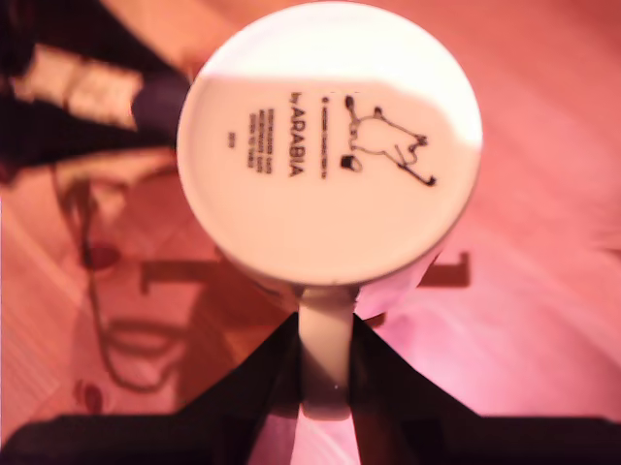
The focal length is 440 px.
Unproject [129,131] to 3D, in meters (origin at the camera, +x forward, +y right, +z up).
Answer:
(0.224, -0.094, 0.051)

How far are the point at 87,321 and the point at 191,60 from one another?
0.596 feet

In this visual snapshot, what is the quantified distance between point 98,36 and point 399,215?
201 mm

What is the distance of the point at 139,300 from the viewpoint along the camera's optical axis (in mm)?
275

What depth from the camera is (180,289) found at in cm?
27.4

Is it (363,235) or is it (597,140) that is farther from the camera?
(597,140)

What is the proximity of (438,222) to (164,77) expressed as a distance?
0.198 metres

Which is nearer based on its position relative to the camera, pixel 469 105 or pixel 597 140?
pixel 469 105

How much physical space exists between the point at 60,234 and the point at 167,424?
27.2 centimetres

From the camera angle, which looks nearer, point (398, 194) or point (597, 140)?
point (398, 194)

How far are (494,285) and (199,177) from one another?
8.33 inches

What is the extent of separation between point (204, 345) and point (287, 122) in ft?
0.662

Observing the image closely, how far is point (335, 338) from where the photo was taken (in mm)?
109

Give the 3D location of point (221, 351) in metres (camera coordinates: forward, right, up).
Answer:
(0.266, -0.057, -0.072)

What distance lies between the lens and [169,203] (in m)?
0.283

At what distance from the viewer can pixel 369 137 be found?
9.7cm

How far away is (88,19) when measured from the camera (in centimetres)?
21.1

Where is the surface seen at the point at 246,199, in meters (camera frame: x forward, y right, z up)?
(0.095, -0.015, 0.007)

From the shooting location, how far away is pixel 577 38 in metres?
0.278

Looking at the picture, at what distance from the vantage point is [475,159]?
0.307ft

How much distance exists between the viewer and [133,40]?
0.743 feet
